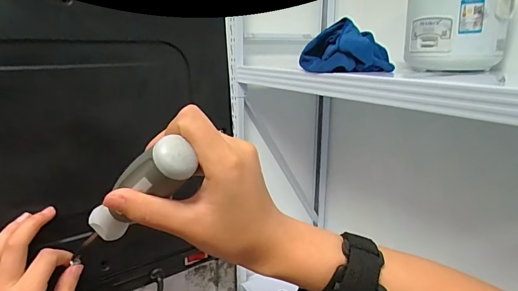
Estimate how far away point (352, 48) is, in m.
0.775
